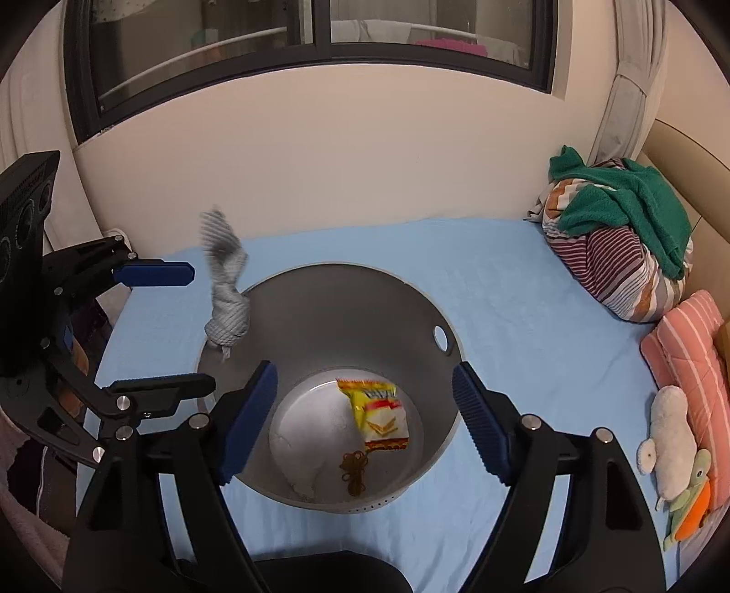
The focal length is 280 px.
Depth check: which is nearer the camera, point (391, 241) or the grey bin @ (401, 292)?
The grey bin @ (401, 292)
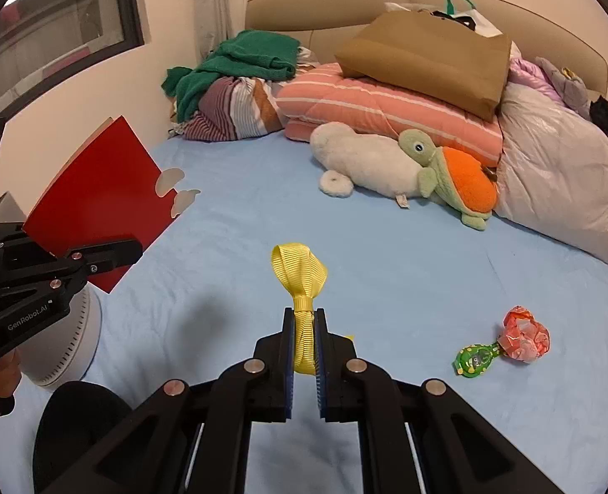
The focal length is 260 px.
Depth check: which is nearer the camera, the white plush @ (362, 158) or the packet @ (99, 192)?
The packet
